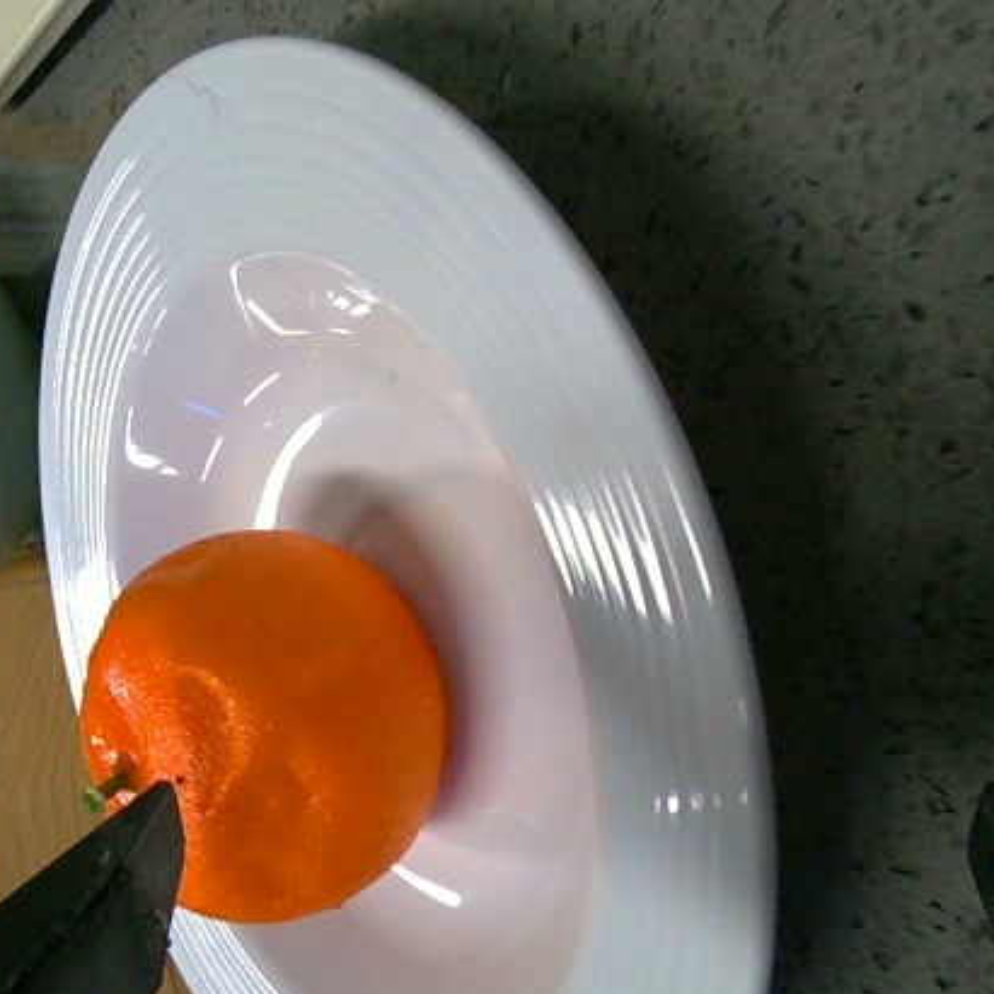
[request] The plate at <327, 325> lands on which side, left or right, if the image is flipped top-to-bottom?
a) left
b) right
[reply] a
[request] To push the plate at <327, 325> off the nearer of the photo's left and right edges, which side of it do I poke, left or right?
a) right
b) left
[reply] a
